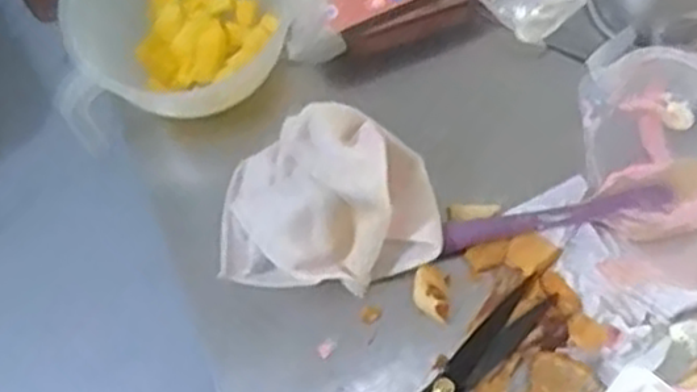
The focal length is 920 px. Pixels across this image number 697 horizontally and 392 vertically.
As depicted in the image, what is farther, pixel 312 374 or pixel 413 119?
pixel 413 119

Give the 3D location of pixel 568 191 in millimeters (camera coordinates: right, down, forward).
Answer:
(159, -3, 658)

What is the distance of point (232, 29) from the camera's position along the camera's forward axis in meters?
0.700

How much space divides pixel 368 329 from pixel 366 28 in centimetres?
22.7

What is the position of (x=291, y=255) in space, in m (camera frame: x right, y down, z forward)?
(-0.038, 0.039, 0.612)

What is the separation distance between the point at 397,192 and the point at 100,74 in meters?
0.220

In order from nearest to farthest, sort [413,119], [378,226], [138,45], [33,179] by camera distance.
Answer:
[378,226], [138,45], [413,119], [33,179]

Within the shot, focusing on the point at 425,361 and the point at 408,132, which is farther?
the point at 408,132

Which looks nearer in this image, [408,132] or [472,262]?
[472,262]

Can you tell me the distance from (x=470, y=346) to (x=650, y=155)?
0.635 ft

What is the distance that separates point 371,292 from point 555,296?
126mm

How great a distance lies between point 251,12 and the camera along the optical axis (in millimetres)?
699

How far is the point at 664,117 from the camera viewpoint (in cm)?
64.8

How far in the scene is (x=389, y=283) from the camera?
63.7 cm

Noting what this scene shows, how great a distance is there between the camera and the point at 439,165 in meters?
0.818

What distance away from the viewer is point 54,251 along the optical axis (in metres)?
1.562

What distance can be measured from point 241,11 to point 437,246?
237 millimetres

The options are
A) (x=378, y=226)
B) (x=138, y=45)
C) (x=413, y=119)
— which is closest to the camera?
(x=378, y=226)

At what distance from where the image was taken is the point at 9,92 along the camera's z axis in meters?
1.682

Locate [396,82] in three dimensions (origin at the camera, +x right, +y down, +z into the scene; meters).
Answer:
(0.041, -0.097, 0.778)

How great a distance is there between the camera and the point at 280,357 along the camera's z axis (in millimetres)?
636

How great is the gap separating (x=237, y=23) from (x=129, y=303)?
99.1cm

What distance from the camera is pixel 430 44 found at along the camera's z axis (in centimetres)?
76.8
